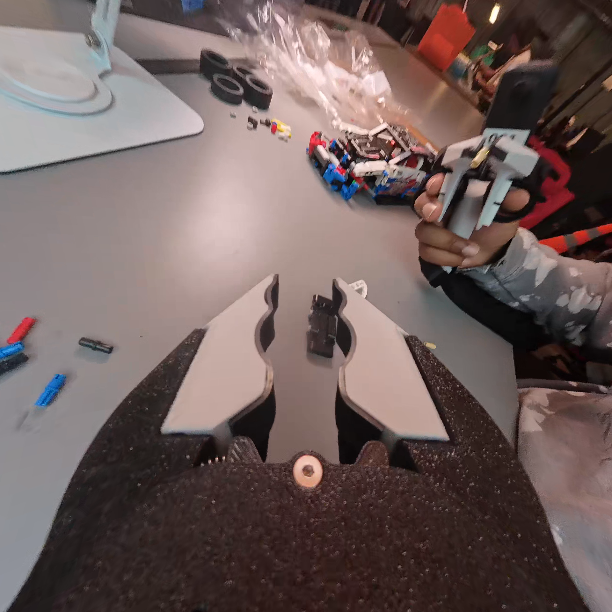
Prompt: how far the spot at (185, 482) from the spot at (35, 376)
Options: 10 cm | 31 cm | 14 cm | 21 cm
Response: 14 cm

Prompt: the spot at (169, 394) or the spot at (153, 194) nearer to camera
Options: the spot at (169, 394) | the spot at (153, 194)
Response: the spot at (169, 394)

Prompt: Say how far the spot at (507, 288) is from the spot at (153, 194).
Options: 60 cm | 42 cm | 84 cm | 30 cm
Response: 42 cm

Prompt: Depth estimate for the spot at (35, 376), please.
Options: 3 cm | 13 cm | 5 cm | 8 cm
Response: 13 cm

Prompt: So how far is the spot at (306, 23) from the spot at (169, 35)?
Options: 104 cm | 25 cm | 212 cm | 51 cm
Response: 25 cm

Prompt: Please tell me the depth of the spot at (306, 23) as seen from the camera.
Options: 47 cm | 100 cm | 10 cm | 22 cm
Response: 47 cm

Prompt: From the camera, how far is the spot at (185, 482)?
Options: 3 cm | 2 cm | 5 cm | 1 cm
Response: 5 cm

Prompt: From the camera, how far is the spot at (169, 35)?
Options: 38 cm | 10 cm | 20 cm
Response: 38 cm

